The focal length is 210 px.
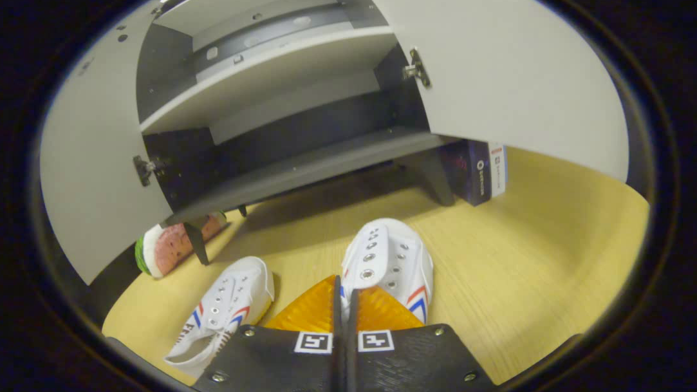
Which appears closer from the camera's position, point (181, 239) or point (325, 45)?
point (325, 45)

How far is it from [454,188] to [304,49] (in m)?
0.35

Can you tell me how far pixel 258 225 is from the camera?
439mm

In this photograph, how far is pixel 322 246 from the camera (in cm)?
31.1

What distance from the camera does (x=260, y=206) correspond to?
557 mm

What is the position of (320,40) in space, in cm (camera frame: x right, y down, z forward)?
(-3.5, -22.5, 19.0)

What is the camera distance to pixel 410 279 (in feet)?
0.47

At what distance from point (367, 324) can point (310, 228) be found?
301 mm

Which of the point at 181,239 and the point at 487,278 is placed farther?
the point at 181,239

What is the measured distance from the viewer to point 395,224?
0.644 feet

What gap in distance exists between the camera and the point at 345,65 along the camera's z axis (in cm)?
32.5

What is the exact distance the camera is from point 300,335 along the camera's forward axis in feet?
0.21

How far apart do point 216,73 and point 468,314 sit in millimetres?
787

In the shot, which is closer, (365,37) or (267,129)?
(365,37)

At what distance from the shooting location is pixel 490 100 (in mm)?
130

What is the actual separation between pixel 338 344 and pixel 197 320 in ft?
0.51

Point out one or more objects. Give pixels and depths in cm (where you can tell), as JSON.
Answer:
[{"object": "box", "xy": [477, 171], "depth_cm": 26.7}, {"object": "coded squares", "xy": [312, 342], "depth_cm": 6.1}, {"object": "shoe cabinet", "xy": [291, 78], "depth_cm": 31.4}, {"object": "counter", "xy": [542, 245]}]

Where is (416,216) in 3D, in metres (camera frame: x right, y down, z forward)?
(0.111, 0.039, 0.325)
